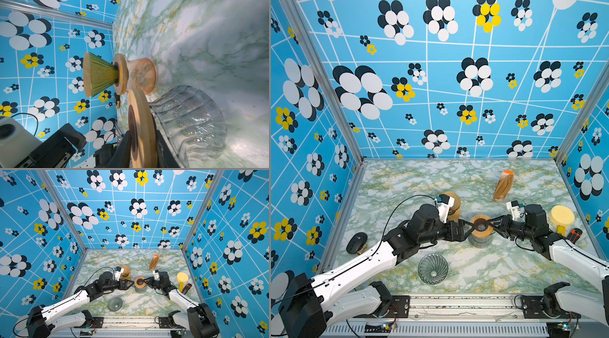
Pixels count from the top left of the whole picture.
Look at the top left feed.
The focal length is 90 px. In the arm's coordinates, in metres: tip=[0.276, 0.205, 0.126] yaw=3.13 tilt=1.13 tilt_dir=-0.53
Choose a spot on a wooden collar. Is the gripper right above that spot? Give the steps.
Wooden collar: pixel (145, 116)
Going straight down, the gripper lands at: (141, 134)
Offset right in the picture ~ 0.012 m
Offset up in the picture ~ 0.021 m
Picture right, in the arm's axes = (cos(yaw), sin(yaw)) = (cos(3.13), sin(3.13)) = (-1.000, 0.012)
Picture up, in the arm's axes = (-sin(yaw), cos(yaw)) = (-0.012, -1.000)
Move = offset right * picture right + offset up * picture up = 0.012 * (-1.000, 0.012) + 0.021 * (-0.012, -1.000) = (-0.012, -0.021) m
Target = tip + move = (0.276, 0.205) + (-0.012, -0.021) = (0.264, 0.184) m
Length of the move = sqrt((-0.012)**2 + (-0.021)**2) = 0.024 m
Lined up (within 0.02 m)? 0.024 >= 0.02, so no
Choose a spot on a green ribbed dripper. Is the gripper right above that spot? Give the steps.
Green ribbed dripper: pixel (103, 75)
Going straight down, the gripper lands at: (141, 134)
Offset right in the picture ~ -0.127 m
Offset up in the picture ~ 0.063 m
Picture right, in the arm's axes = (cos(yaw), sin(yaw)) = (cos(3.13), sin(3.13)) = (-1.000, 0.012)
Picture up, in the arm's axes = (-sin(yaw), cos(yaw)) = (-0.012, -1.000)
Move = offset right * picture right + offset up * picture up = -0.127 * (-1.000, 0.012) + 0.063 * (-0.012, -1.000) = (0.126, -0.065) m
Target = tip + move = (0.276, 0.205) + (0.126, -0.065) = (0.402, 0.140) m
Length of the move = sqrt(0.126**2 + (-0.065)**2) = 0.142 m
Lined up (within 0.02 m)? 0.142 >= 0.02, so no
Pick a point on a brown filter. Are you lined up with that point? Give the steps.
Brown filter: pixel (87, 74)
Going straight down, the gripper lands at: (141, 134)
Offset right in the picture ~ -0.119 m
Offset up in the picture ~ 0.064 m
Picture right, in the arm's axes = (cos(yaw), sin(yaw)) = (cos(3.13), sin(3.13)) = (-1.000, 0.012)
Picture up, in the arm's axes = (-sin(yaw), cos(yaw)) = (-0.012, -1.000)
Move = offset right * picture right + offset up * picture up = -0.119 * (-1.000, 0.012) + 0.064 * (-0.012, -1.000) = (0.118, -0.065) m
Target = tip + move = (0.276, 0.205) + (0.118, -0.065) = (0.394, 0.140) m
Length of the move = sqrt(0.118**2 + (-0.065)**2) = 0.135 m
Lined up (within 0.02 m)? 0.135 >= 0.02, so no
